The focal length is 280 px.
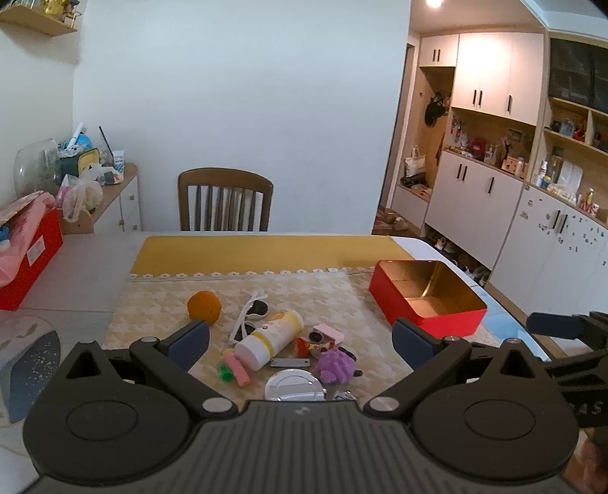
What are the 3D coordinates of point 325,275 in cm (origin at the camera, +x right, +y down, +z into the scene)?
(5.1, 4.7, 59.9)

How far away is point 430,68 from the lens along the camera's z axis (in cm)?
244.5

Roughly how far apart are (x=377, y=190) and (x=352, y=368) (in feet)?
4.50

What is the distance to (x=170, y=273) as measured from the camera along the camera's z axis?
0.53 meters

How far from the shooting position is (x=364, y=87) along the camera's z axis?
1.25 meters

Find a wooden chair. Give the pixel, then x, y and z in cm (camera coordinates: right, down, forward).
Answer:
(225, 201), at (-36.0, -24.8, 130.3)

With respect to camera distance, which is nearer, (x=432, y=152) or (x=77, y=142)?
(x=77, y=142)

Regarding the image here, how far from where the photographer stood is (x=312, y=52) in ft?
3.59

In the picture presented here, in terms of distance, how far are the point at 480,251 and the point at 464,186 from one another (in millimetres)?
613

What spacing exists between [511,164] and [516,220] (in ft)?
1.75

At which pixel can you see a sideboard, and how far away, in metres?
(114, 190), 0.857 metres

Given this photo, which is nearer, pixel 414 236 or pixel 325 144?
pixel 325 144

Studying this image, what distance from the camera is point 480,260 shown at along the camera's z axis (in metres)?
2.13

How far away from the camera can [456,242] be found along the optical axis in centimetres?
240.0

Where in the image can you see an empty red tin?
(428,298)

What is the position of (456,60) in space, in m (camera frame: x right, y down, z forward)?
(1.521, -1.891, 1.991)

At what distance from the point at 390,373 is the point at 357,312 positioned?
0.15m

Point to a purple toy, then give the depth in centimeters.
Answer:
(335,365), 33.7 centimeters

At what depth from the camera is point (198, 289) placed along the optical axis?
49.8 centimetres

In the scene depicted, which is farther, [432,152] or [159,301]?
[432,152]

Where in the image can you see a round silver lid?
(295, 387)

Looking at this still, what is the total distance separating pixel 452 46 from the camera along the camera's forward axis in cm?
198.7
